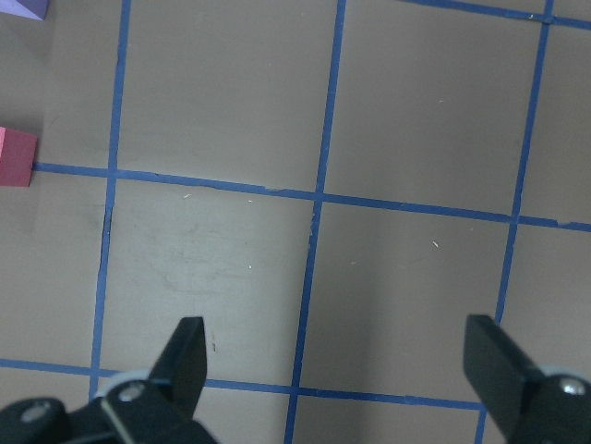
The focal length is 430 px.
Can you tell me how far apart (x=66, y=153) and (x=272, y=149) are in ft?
0.774

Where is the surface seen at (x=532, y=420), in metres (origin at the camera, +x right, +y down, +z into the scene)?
(0.044, 0.038, 0.083)

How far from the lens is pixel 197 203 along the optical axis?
0.504m

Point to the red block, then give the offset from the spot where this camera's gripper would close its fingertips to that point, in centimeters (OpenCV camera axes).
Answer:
(17, 157), offset (-32.0, -10.6, 30.5)

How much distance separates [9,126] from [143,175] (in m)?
0.158

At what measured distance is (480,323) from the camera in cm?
13.4

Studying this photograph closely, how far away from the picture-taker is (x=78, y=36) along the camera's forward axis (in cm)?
48.1

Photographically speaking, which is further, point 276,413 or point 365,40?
point 276,413

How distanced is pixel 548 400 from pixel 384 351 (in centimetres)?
45.4

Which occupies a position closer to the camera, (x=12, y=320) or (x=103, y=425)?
(x=103, y=425)

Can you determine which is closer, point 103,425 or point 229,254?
point 103,425

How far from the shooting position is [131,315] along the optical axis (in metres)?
0.512

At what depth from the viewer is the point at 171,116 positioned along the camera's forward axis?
0.494 meters

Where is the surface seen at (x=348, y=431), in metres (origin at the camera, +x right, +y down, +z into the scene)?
(0.057, 0.262, 0.536)

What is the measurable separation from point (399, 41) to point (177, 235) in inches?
13.45

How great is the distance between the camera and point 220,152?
500 millimetres

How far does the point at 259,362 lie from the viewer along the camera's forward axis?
1.716 feet

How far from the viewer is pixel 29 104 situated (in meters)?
0.485
